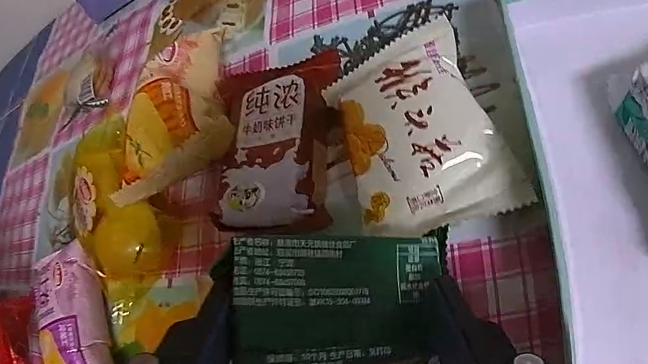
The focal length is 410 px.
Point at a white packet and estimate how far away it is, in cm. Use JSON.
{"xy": [433, 142], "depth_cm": 14.5}
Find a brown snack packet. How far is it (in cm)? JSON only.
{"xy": [278, 150], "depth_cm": 16.6}
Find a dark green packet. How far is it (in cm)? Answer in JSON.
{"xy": [335, 303], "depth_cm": 11.5}
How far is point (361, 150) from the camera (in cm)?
15.5
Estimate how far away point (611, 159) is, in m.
0.126
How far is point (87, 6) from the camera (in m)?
0.353
